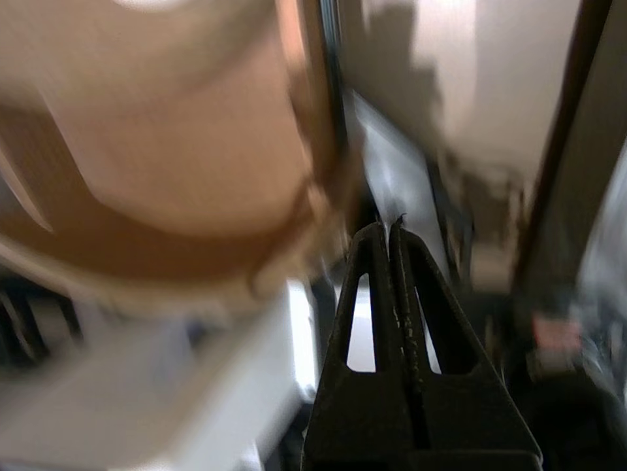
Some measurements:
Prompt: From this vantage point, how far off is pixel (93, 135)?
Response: 39.0 cm

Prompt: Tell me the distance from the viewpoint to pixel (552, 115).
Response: 80.8 cm

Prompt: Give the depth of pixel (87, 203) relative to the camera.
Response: 41.7 cm

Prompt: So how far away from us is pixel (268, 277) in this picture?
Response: 31.6 cm

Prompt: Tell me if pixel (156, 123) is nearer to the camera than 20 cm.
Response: No

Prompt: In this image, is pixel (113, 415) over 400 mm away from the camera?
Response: No

